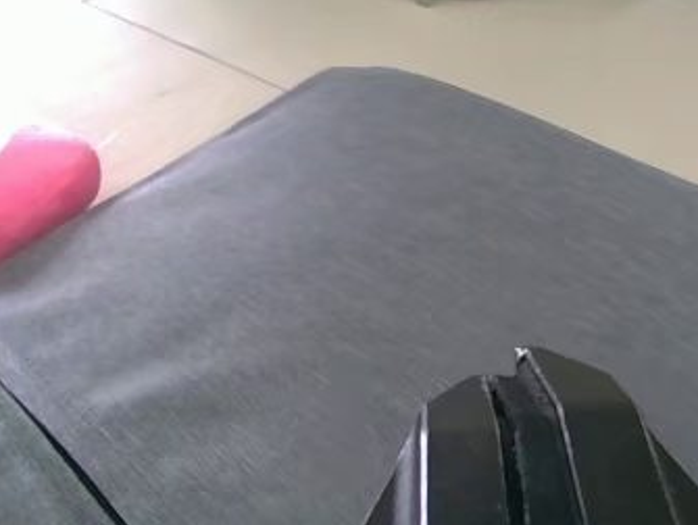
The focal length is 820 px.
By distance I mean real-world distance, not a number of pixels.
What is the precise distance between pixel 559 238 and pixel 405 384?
0.234 ft

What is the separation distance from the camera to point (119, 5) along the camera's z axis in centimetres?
54.6

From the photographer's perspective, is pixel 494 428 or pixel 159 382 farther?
pixel 159 382

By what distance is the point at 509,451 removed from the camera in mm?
68

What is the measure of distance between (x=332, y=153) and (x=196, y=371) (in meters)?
0.111

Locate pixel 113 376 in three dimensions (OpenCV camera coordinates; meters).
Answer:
(-0.062, 0.031, 0.223)

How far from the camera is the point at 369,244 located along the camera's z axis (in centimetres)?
25.1

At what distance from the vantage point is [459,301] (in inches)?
8.81

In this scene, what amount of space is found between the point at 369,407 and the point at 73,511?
71 millimetres

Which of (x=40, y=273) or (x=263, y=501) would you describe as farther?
(x=40, y=273)

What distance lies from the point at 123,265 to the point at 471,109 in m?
0.136

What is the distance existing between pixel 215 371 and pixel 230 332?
0.052 feet

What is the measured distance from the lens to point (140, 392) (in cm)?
21.5

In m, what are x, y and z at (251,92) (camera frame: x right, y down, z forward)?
(-0.048, -0.084, 0.423)

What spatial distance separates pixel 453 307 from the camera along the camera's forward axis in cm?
22.2

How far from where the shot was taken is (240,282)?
0.810 ft

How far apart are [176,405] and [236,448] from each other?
2.4cm

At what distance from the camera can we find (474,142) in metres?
0.289

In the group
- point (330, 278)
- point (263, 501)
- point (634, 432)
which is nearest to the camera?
point (634, 432)

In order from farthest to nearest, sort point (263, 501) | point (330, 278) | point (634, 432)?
1. point (330, 278)
2. point (263, 501)
3. point (634, 432)

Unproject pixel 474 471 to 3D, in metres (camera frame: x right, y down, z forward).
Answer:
(0.010, 0.017, 0.065)

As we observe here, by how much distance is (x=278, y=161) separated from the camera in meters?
0.301

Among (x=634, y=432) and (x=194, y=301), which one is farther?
(x=194, y=301)
